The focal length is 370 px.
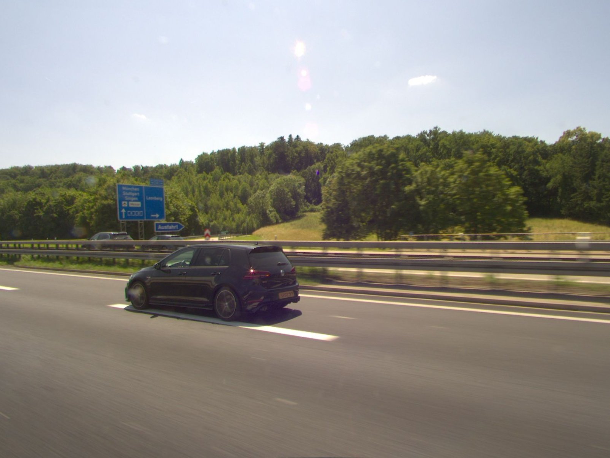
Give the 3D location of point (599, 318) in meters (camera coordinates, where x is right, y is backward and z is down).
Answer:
(5.69, -6.91, 1.65)

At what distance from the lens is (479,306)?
328 inches

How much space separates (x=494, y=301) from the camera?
346 inches

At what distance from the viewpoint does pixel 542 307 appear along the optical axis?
822 cm

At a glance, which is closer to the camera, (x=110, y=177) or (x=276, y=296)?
(x=276, y=296)

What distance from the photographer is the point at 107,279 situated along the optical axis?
15.2 meters

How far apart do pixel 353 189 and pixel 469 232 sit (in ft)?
43.1

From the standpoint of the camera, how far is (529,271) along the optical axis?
8886 mm

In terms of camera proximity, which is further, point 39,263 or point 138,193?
point 138,193

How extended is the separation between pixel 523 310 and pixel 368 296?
12.2 ft

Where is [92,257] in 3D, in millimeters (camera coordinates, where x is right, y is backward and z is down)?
(-12344, -22398, 1586)

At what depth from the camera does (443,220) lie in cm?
3086

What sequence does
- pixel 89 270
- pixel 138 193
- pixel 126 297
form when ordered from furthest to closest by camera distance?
1. pixel 138 193
2. pixel 89 270
3. pixel 126 297

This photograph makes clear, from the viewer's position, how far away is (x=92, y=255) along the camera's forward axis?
69.0 ft

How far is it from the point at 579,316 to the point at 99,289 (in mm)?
12884

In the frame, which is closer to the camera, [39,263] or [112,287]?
[112,287]

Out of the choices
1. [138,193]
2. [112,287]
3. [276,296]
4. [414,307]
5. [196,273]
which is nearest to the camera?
[276,296]

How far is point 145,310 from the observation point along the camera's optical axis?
8376 millimetres

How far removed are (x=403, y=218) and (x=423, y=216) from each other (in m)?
1.95

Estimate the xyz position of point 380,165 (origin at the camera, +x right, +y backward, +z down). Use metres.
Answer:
(6.89, -33.86, -5.60)

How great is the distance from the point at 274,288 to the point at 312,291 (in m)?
0.69

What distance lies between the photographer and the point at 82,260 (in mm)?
22302

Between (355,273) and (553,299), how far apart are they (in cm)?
627
